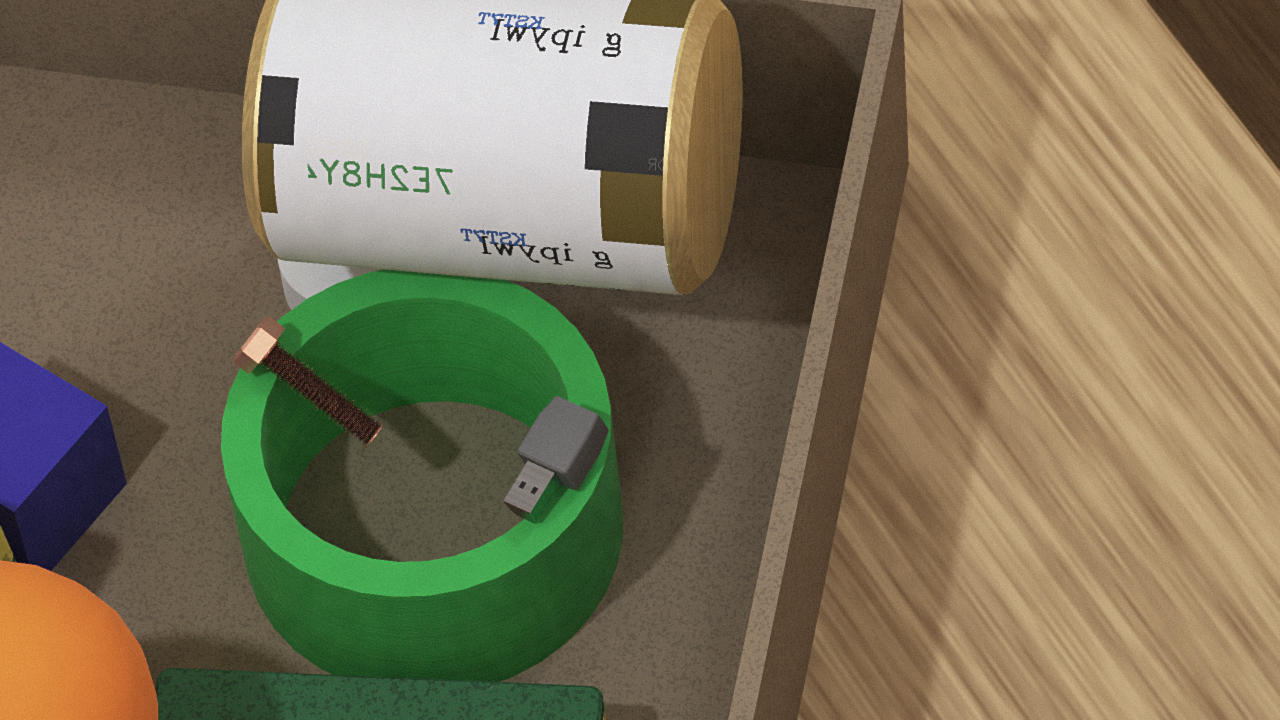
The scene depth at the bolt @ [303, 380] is 1.43 m.
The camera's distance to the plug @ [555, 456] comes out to 1.41 m.
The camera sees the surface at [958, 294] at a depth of 1.50 m.
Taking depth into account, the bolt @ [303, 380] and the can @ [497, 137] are 0.08 m apart.
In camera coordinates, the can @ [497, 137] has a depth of 1.40 m.
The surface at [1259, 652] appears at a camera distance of 1.44 m.
